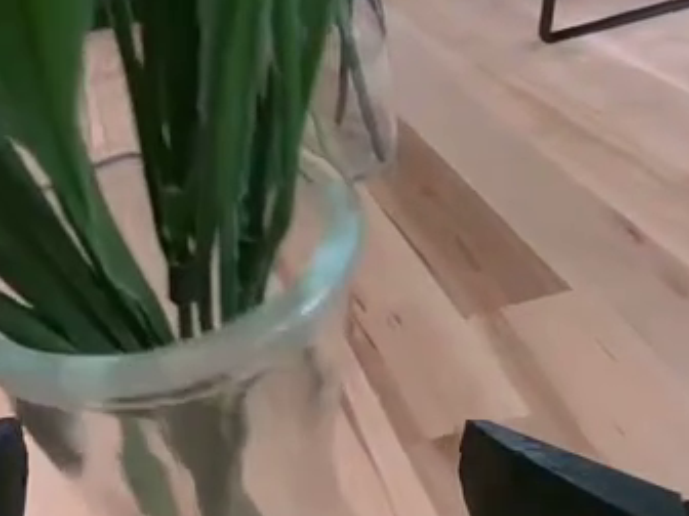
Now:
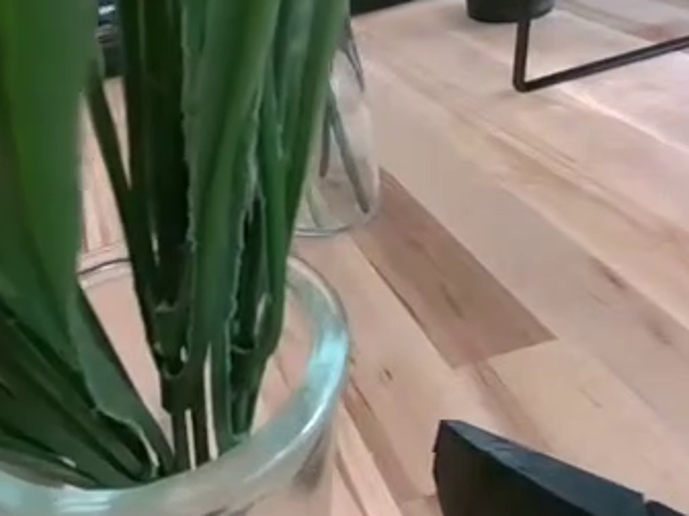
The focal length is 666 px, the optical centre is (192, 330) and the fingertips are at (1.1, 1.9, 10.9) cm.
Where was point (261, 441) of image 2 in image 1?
[264, 314]
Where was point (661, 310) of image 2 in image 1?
[680, 262]
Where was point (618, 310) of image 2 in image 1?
[635, 262]
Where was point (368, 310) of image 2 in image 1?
[379, 256]
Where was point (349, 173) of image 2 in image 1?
[366, 121]
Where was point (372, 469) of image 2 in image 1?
[376, 409]
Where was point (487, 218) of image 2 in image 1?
[505, 168]
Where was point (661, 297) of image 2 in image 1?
[680, 250]
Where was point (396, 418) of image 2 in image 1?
[404, 364]
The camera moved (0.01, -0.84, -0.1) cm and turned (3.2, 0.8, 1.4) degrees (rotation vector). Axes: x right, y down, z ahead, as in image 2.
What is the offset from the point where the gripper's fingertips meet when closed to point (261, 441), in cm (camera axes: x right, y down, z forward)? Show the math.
Same point in image 1: (264, 314)
Lens distortion: small
With the camera's turn undone = (264, 314) rotated by (-3.2, -0.8, -1.4) degrees = (255, 350)
Parallax in y = 350 − 441 = -91 px
Pixels from centre = 350 − 330 = 20 px
Depth = (focal length × move down − pixels from centre × move ahead) ÷ parallax = (666 × (-0.84) − 20 × (-0.1)) ÷ (-91) = (-559.44 − (-2)) ÷ (-91) = -557.44 ÷ (-91) = 6.1 cm
Right of the camera = (x − centre x) × depth ÷ focal length = (261 − 192) × 6.1 ÷ 666 = 0.6 cm
Down from the camera = (y − centre y) × depth ÷ focal length = (441 − 330) × 6.1 ÷ 666 = 1.0 cm
Offset = (right, down, depth) − fingertips = (0.6, 1.0, 6.1) − (1.1, 1.9, 10.9) = (-0.5, -0.9, -4.8) cm
Is that point where the fingertips would close? no
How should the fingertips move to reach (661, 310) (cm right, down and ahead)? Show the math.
Same point in image 1: (680, 262)
Lens distortion: small
With the camera's turn undone = (680, 262) rotated by (-3.2, -0.8, -1.4) degrees = (662, 288)
Parallax in y = 288 − 310 = -22 px
Pixels from centre = 288 − 330 = -42 px
Depth = (focal length × move down − pixels from centre × move ahead) ÷ parallax = (666 × (-0.84) − (-42) × (-0.1)) ÷ (-22) = (-559.44 − 4.2) ÷ (-22) = -563.64 ÷ (-22) = 25.6 cm
Right of the camera ≈ 18.2 cm
Down from the camera ≈ -0.8 cm
Offset = (right, down, depth) − fingertips = (18.2, -0.8, 25.6) − (1.1, 1.9, 10.9) = (17.1, -2.7, 14.7) cm
Is that point where the fingertips would close? no
